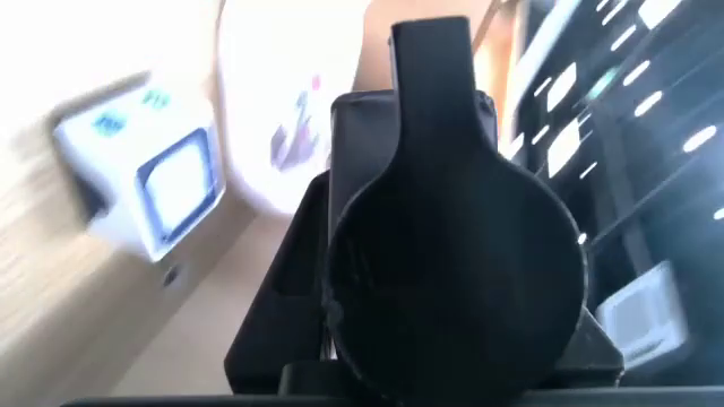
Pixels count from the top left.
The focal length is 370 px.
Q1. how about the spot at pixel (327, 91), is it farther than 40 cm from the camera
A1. yes

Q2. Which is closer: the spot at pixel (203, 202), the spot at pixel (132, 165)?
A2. spot at pixel (132, 165)

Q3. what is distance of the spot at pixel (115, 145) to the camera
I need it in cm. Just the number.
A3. 24.2

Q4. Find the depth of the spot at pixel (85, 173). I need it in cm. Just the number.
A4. 25.8

